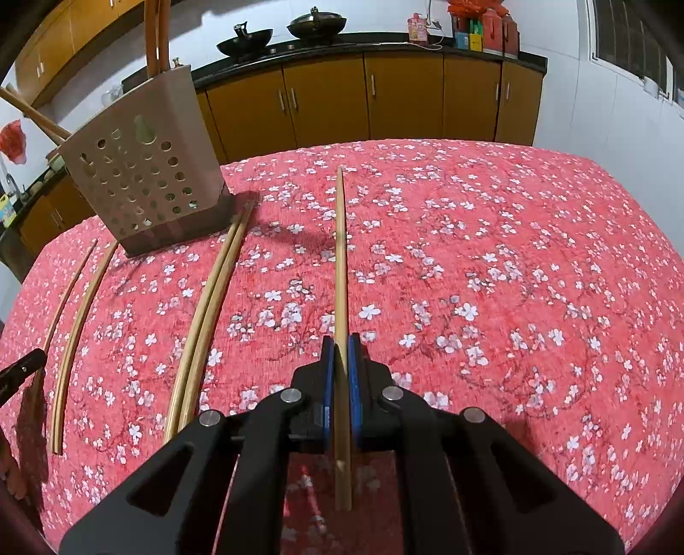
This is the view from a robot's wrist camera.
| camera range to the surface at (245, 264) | 7.1 inches. |
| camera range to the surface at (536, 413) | 3.6 inches. |
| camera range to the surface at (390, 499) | 3.2 inches. |
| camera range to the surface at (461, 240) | 6.9 inches. |
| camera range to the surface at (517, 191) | 8.5 inches. |
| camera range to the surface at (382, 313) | 5.6 inches. |
